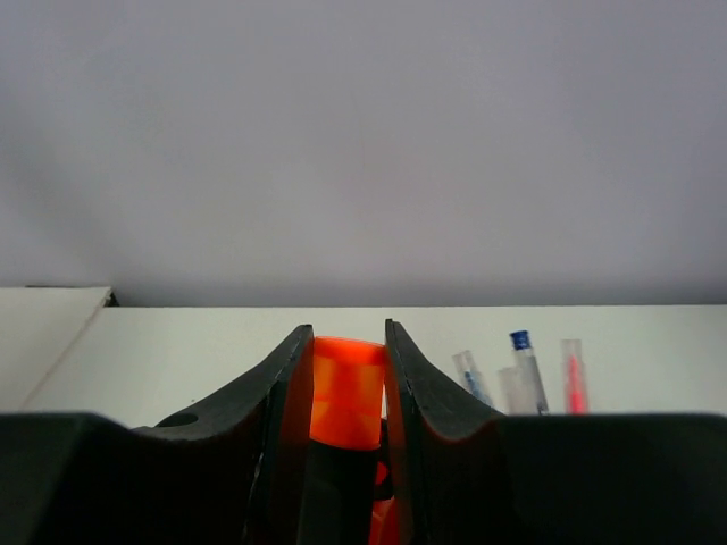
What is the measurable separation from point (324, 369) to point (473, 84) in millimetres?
261

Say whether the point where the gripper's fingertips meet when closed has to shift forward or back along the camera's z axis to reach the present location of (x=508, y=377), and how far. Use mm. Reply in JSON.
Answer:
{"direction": "forward", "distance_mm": 194}

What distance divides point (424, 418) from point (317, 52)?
302 millimetres

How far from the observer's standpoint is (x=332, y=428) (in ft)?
0.453

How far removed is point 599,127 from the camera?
0.335 meters

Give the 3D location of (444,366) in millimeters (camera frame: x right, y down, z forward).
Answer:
(63, 72, 357)

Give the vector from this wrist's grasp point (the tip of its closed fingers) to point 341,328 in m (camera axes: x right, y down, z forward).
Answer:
(-0.016, 0.028, 0.252)

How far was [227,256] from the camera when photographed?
0.422 m

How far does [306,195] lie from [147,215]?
0.147 m

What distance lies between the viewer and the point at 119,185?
1.253ft

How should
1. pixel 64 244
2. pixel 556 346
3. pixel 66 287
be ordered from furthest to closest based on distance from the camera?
1. pixel 66 287
2. pixel 64 244
3. pixel 556 346

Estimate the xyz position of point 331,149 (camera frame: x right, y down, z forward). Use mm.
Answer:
(-27, -100, 354)

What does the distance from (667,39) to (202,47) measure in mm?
317

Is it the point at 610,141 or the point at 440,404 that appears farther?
the point at 610,141

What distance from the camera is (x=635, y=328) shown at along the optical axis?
15.02 inches

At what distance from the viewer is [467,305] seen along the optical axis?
0.444m

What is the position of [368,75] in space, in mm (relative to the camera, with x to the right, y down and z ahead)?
(2, -143, 319)

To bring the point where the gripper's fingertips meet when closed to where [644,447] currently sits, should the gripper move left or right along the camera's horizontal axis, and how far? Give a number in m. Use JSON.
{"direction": "right", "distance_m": 0.025}

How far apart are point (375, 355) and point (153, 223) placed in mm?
332

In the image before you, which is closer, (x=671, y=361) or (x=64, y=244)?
(x=671, y=361)

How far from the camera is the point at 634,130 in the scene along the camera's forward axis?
1.099ft

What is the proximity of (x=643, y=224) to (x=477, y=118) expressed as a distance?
17.8cm

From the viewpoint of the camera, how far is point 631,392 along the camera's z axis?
0.328m

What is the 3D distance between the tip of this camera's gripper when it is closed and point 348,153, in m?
0.237

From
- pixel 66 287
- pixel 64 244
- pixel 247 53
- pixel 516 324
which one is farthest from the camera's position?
pixel 66 287

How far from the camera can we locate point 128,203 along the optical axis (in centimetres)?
39.2
